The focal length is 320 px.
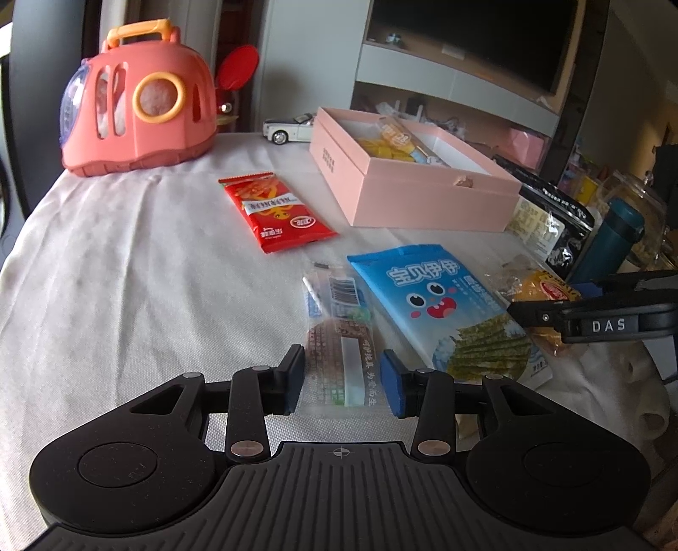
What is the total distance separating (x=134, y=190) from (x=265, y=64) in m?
1.21

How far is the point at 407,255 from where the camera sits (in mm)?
239

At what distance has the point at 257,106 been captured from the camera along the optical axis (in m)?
1.25

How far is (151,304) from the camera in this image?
17.4 cm

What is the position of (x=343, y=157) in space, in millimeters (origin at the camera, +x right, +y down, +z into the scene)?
(3, -118, 290)

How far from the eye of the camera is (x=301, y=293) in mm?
206

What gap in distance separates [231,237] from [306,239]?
0.06 metres

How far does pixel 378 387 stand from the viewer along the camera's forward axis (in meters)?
0.14

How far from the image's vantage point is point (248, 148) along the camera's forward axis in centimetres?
38.9

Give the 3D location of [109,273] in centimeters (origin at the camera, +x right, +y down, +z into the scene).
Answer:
(-16.6, -0.5, 18.3)

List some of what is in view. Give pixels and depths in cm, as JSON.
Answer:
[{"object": "white tablecloth", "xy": [127, 276], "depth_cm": 18.6}, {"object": "orange toy carrier", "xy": [135, 101], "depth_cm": 23.9}, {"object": "red snack packet", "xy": [274, 210], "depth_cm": 26.5}, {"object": "brown biscuit packet", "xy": [341, 346], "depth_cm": 15.4}]

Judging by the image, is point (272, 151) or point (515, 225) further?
point (515, 225)

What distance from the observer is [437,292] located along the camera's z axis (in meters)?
0.21

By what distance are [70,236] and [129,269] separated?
92mm

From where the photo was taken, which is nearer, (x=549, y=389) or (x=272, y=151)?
(x=549, y=389)

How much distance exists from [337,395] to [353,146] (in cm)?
21.8

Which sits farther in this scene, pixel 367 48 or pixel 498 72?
pixel 498 72

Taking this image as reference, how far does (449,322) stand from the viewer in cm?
18.7
